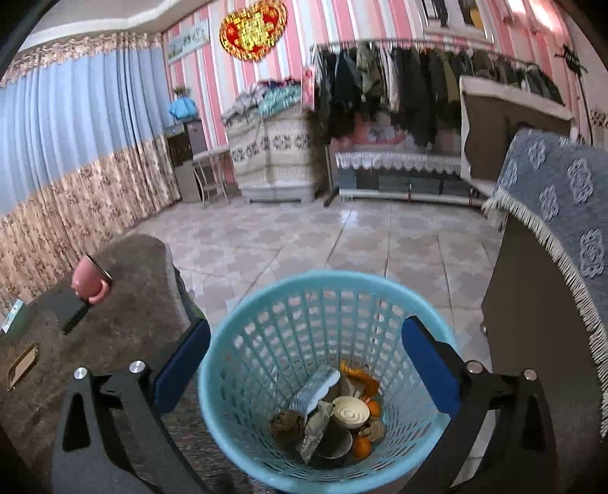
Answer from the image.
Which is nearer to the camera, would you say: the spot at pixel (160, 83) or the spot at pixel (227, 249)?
spot at pixel (227, 249)
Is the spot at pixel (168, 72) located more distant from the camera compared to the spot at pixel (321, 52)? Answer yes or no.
yes
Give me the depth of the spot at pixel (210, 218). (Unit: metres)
2.0
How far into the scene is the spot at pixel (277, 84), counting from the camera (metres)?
1.7
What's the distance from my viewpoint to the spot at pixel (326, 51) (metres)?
1.3
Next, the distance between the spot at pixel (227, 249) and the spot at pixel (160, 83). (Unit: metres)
2.7
